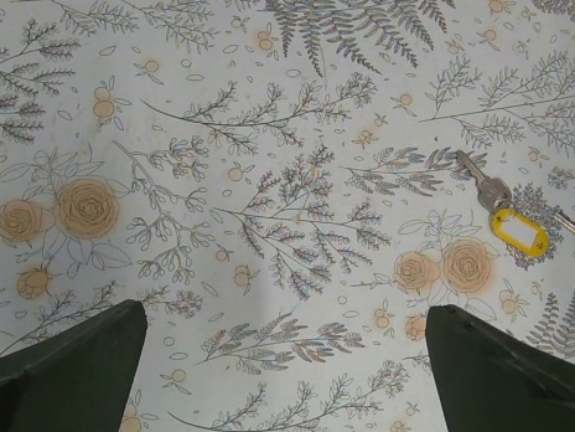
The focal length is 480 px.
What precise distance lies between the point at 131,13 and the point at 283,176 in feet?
0.482

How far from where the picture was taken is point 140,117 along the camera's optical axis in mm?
320

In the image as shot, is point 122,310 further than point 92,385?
Yes

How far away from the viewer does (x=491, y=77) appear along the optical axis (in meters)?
0.365

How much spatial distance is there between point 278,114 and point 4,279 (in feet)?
0.666

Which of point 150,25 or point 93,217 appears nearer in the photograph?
point 93,217

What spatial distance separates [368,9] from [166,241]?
0.219 metres

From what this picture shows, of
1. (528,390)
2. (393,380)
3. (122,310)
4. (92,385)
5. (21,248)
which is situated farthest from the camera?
(393,380)

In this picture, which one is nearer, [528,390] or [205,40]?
[528,390]

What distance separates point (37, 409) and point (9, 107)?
0.277m

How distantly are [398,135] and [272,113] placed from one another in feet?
0.299

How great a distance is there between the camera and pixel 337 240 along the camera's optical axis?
0.329 meters

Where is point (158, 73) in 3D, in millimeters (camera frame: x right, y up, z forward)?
(-85, 93, 326)

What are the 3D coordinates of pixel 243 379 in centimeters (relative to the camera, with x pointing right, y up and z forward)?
(-2.9, -10.6, 30.6)

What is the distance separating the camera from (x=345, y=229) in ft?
1.085

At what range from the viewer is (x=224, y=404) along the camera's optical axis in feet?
0.992

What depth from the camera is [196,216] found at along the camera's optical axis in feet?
1.039

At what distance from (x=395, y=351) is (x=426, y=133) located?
157mm

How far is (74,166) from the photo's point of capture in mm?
309

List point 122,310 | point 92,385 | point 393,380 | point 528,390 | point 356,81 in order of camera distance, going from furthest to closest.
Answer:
point 356,81 > point 393,380 > point 122,310 > point 92,385 > point 528,390

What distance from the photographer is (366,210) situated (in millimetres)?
335

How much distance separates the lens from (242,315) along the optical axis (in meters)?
0.312

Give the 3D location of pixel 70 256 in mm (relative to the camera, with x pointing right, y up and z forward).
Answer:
(-136, -25, 301)
